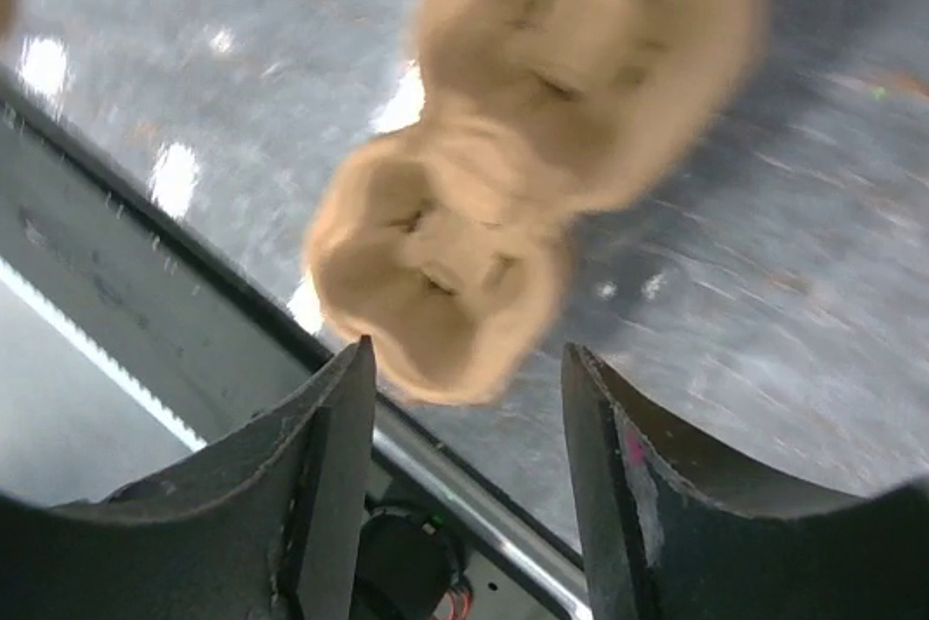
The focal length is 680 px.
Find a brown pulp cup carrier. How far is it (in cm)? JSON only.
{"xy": [589, 28], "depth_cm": 25.0}
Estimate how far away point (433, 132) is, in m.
0.26
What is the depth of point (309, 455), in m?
0.09
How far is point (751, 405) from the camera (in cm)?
31.0
